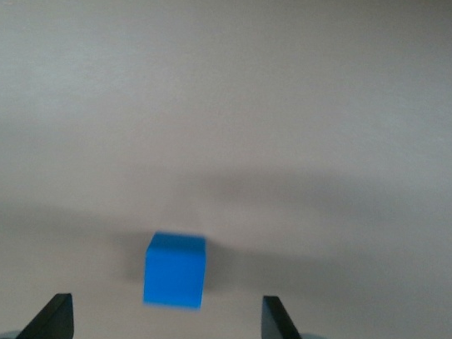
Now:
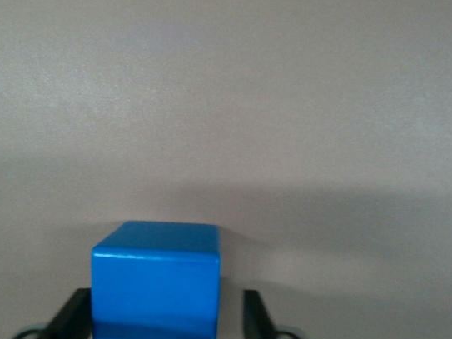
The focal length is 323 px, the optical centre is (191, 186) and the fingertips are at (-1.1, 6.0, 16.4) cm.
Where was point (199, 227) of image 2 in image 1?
[196, 238]
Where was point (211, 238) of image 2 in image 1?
[202, 244]
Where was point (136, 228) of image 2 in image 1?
[163, 237]
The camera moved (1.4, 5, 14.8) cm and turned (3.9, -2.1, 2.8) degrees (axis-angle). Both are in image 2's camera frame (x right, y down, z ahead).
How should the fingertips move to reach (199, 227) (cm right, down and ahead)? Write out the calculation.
Match in image 1: (196, 238)
Lens distortion: small
Corrected for the turn = (196, 238) rotated by (-3.9, 2.1, -2.8) degrees = (211, 260)
Disparity in y = 260 - 227 = 33 px
Pixels from centre = 260 - 186 = 74 px
Depth = (focal length * move down - pixels from centre * move ahead) / disparity = (323 * 5 - 74 * 14.8) / 33 = (1615 - 1095.2) / 33 = 519.8 / 33 = 15.8 cm
Right of the camera = (x - centre x) * depth / focal length = (199 - 191) * 15.8 / 323 = 0.4 cm
Down from the camera = (y - centre y) * depth / focal length = (227 - 186) * 15.8 / 323 = 2.0 cm
From the fingertips = (right, down, depth) - fingertips = (0.4, 2.0, 15.8) - (-1.1, 6.0, 16.4) = (1.5, -4.0, -0.6) cm
Is that point where the fingertips would close? no
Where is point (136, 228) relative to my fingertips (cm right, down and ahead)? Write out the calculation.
Match in image 1: (163, 237)
Lens distortion: small
Corrected for the turn = (163, 237) rotated by (-3.9, 2.1, -2.8) degrees = (178, 261)
Disparity in x = 178 - 136 = 42 px
Pixels from centre = 178 - 191 = -13 px
Depth = (focal length * move right - pixels from centre * move ahead) / disparity = (323 * 1.4 - (-13) * 14.8) / 42 = (452.2 - (-192.4)) / 42 = 644.6 / 42 = 15.3 cm
Right of the camera = (x - centre x) * depth / focal length = (136 - 191) * 15.3 / 323 = -2.6 cm
Down from the camera = (y - centre y) * depth / focal length = (228 - 186) * 15.3 / 323 = 2.0 cm
From the fingertips = (right, down, depth) - fingertips = (-2.6, 2.0, 15.3) - (-1.1, 6.0, 16.4) = (-1.5, -4.0, -1.1) cm
Is that point where the fingertips would close? no
